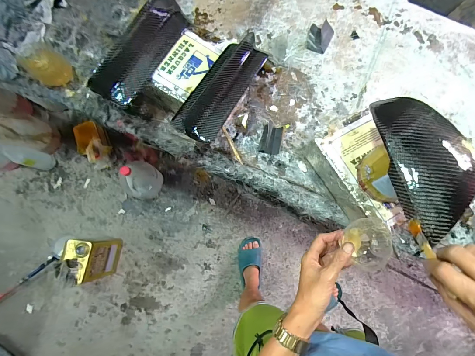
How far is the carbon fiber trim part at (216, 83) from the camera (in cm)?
55.7
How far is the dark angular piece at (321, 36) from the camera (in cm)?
70.4
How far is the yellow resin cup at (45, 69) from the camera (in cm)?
63.1
